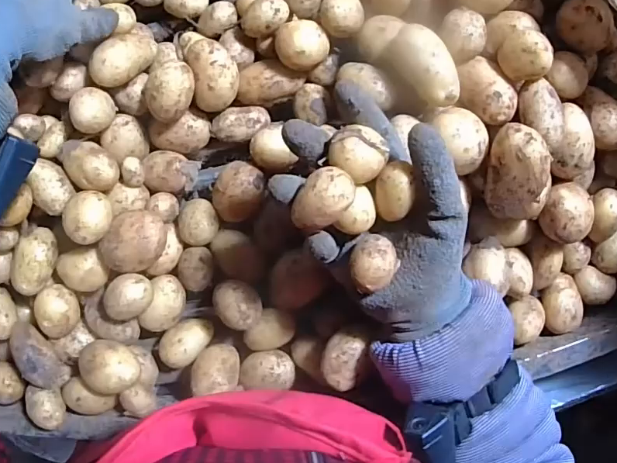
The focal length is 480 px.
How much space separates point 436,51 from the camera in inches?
12.61

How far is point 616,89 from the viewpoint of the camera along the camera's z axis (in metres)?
0.354

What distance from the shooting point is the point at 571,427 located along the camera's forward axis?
2.189ft

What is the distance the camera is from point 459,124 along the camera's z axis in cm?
32.2

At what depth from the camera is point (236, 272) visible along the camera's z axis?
1.351 feet

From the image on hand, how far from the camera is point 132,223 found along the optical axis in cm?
36.3

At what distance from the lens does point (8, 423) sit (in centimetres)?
40.4

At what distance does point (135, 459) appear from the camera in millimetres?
200

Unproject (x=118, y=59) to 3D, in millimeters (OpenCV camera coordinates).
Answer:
(-147, -136, 338)

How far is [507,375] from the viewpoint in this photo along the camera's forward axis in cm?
34.0

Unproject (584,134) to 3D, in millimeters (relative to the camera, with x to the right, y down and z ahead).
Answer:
(230, -68, 336)
